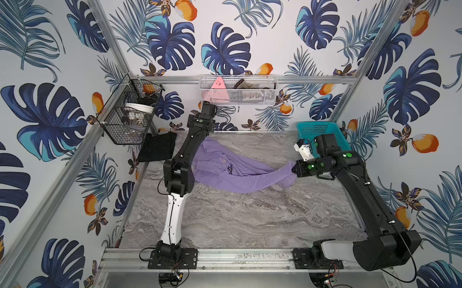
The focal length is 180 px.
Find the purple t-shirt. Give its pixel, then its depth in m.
(220, 166), 1.051 m
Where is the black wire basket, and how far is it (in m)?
(125, 119), 0.945 m
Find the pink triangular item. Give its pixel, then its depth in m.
(218, 93), 0.883 m
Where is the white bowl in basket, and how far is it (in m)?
(143, 109), 0.814 m
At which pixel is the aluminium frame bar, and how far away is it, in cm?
(242, 79), 91.8 cm
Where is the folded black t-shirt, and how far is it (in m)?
(163, 143), 1.139 m
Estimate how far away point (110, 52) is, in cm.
82.5
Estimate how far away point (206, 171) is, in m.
1.019
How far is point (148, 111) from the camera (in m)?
0.825
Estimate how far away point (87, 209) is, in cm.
68.6
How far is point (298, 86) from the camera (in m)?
1.017
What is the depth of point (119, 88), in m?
0.873
